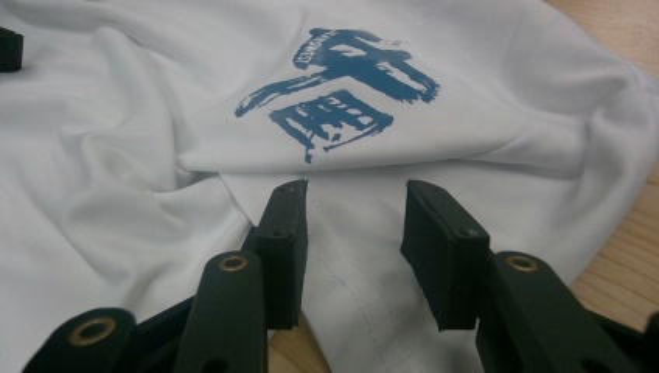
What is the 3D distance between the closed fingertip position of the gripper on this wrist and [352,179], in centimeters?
0.9

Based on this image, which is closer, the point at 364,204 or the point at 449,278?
the point at 449,278

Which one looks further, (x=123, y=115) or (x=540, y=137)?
(x=123, y=115)

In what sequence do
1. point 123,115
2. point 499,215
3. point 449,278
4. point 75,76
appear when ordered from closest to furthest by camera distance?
point 449,278, point 499,215, point 123,115, point 75,76

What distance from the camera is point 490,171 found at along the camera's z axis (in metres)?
0.111

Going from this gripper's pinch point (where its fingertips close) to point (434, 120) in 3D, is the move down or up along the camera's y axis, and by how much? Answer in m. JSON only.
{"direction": "up", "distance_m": 0.030}

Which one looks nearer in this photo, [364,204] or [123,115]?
[364,204]

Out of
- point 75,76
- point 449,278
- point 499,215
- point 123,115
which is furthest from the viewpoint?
point 75,76

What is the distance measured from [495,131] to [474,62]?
0.054 meters

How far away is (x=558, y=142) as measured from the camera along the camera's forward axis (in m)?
0.108

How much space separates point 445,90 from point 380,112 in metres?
0.030

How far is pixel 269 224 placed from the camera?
7.5 centimetres

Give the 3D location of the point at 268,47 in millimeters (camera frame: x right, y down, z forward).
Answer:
(-31, -70, 170)

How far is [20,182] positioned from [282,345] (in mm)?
118

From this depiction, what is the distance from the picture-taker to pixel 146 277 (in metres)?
0.096

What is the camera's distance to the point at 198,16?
184 millimetres

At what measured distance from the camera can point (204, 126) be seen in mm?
137

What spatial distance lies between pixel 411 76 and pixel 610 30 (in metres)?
0.101

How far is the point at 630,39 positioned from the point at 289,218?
0.179 meters

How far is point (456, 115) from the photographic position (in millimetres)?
122

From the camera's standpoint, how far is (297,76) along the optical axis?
14.9 centimetres

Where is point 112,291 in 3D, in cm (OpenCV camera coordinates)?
(-6.0, 2.9, 9.4)

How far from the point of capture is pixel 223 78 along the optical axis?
0.162 metres

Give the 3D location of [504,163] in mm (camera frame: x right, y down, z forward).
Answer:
(58, -7, 112)

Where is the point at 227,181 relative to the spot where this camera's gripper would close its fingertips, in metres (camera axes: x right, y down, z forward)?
(-0.043, -0.008, 0.003)

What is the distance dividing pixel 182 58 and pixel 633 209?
19.5 centimetres

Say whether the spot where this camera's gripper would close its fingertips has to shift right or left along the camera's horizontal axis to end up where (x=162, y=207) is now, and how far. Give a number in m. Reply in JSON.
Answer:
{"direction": "left", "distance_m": 0.063}
